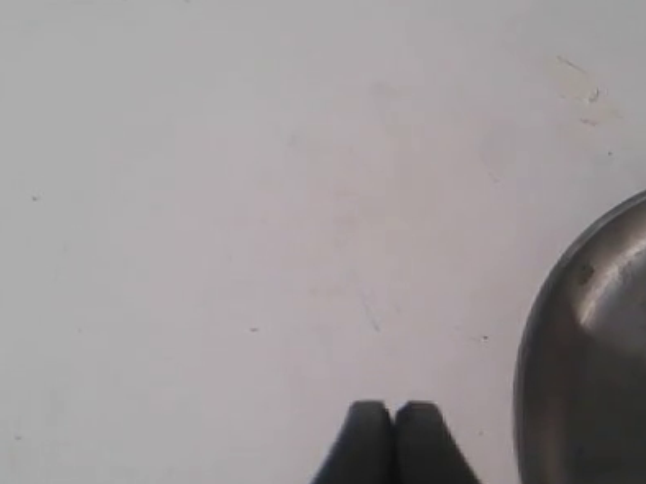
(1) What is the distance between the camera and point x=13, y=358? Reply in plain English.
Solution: I'd say 30.3 cm.
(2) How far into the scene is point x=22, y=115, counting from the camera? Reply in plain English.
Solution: That's 37.5 cm.
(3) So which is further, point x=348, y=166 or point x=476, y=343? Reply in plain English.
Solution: Point x=348, y=166 is the farther one.
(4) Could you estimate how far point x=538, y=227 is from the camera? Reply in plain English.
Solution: 34.5 cm or so.
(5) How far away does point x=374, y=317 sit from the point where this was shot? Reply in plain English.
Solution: Approximately 31.7 cm.
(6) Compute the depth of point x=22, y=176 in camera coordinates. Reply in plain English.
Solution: About 35.3 cm.
